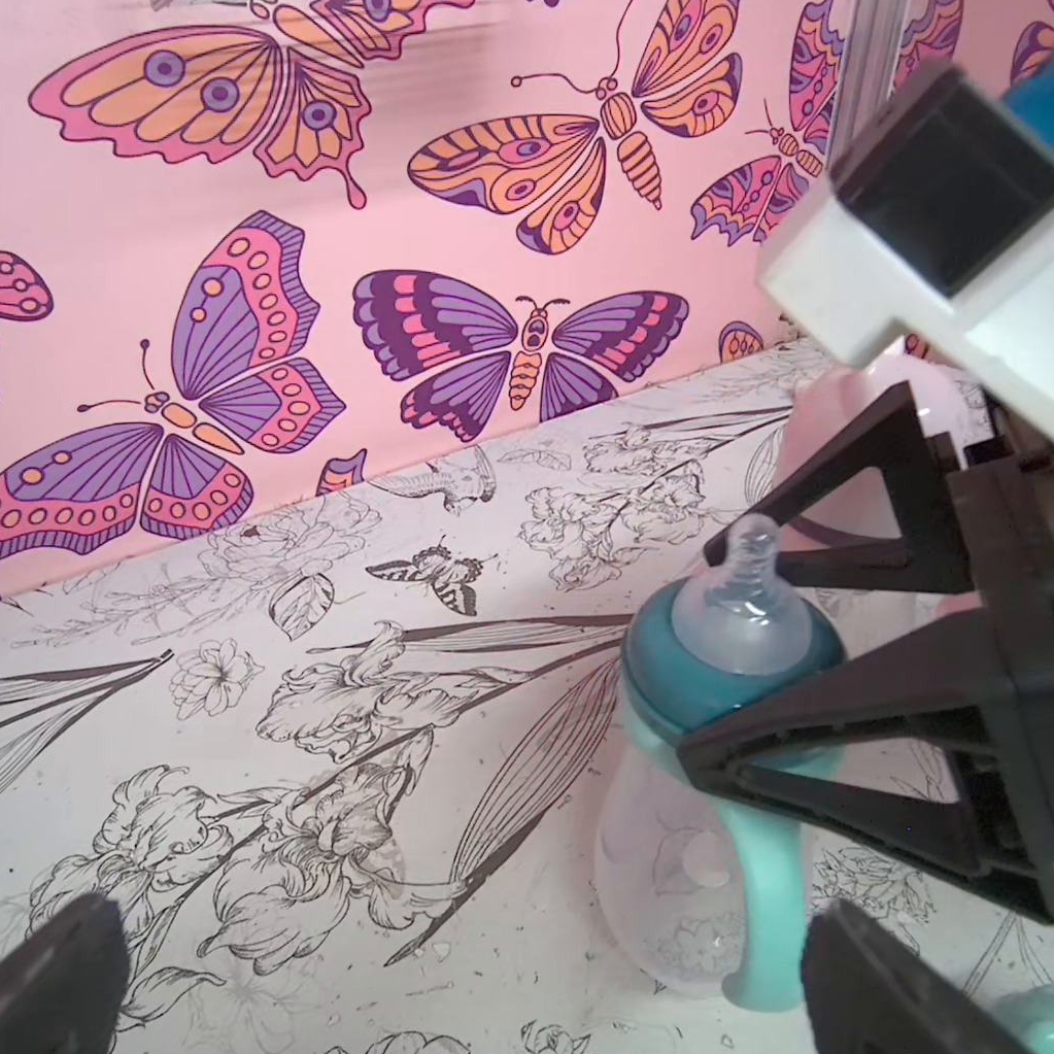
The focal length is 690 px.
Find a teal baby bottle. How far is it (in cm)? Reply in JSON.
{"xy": [757, 640], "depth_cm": 20.1}
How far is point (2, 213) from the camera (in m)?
0.45
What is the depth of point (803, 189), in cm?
76.3
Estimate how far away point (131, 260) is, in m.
0.49
